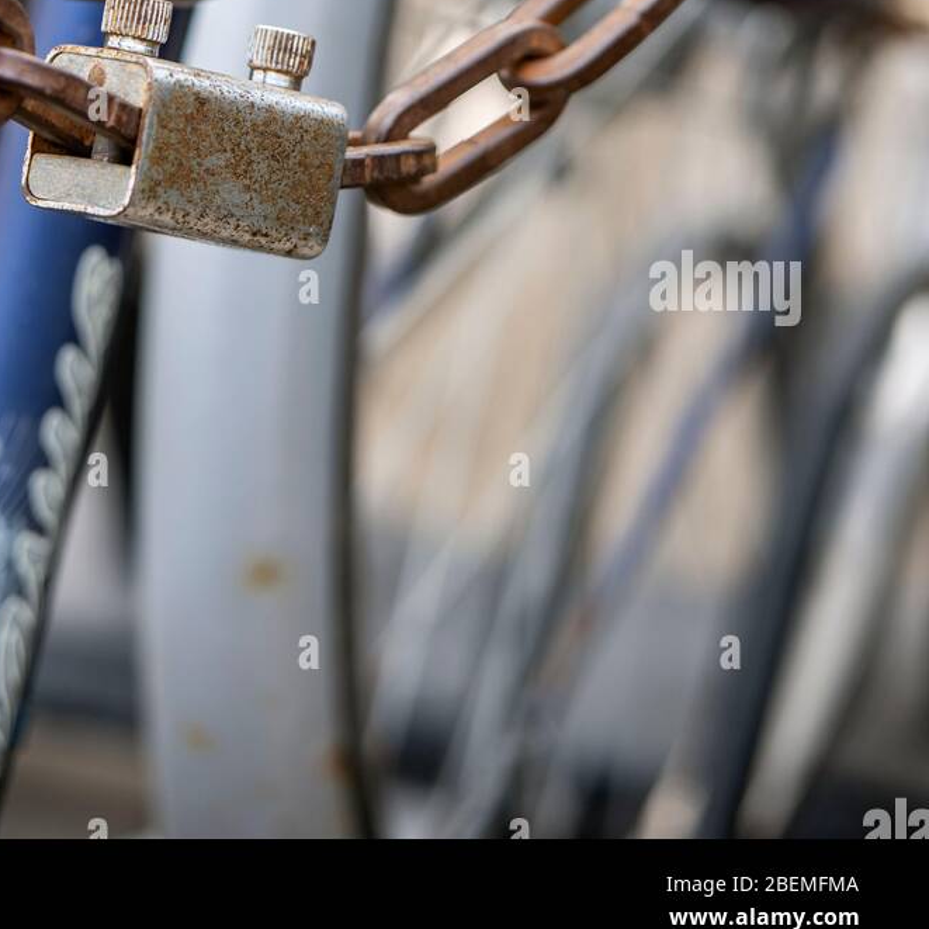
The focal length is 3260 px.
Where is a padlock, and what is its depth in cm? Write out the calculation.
Position in the image: (198, 139)
Endpoints: (31, 135), (339, 170)
Size in the image = sqrt((339 - 31)^2 + (170 - 135)^2) = 310 px
Physical size ≈ 5.8 cm
Depth = focal length * physical size / size in the image = 3260 * 5.8 / 310 = 61.0 cm
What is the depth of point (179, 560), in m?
0.873
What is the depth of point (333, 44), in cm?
86.1
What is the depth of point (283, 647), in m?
0.876
